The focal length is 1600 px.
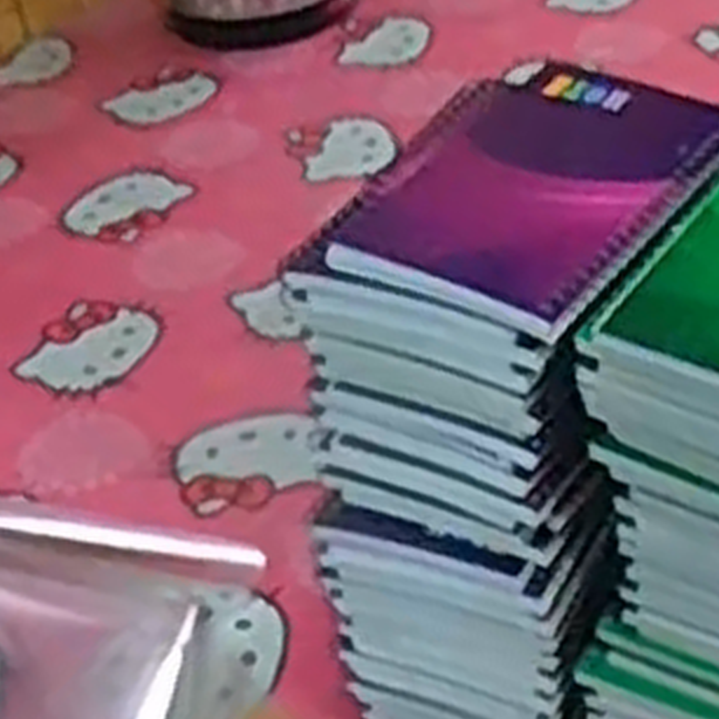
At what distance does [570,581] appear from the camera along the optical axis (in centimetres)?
53.8

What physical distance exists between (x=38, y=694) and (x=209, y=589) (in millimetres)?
98

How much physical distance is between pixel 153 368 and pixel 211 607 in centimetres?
21.2

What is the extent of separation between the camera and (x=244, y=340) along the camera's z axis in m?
0.91

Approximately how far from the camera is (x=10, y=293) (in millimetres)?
984

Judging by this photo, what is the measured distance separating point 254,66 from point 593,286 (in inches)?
30.92

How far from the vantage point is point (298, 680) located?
0.69 meters

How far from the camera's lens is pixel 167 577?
70.0 cm

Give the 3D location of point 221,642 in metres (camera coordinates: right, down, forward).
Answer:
(-0.060, 0.124, 0.710)

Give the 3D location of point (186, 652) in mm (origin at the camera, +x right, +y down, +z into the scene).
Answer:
(-75, 126, 701)

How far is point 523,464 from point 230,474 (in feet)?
1.06

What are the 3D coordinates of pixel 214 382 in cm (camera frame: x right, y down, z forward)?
(-7.9, 1.3, 87.5)

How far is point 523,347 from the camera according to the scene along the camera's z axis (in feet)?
1.54

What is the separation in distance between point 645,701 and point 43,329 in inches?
19.73

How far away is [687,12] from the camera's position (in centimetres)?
116.3

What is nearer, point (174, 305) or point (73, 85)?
point (174, 305)

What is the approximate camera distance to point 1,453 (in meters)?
0.85

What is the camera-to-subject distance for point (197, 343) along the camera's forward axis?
2.980ft

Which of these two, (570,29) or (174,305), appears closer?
(174,305)

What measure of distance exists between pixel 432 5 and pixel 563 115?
68.3 centimetres
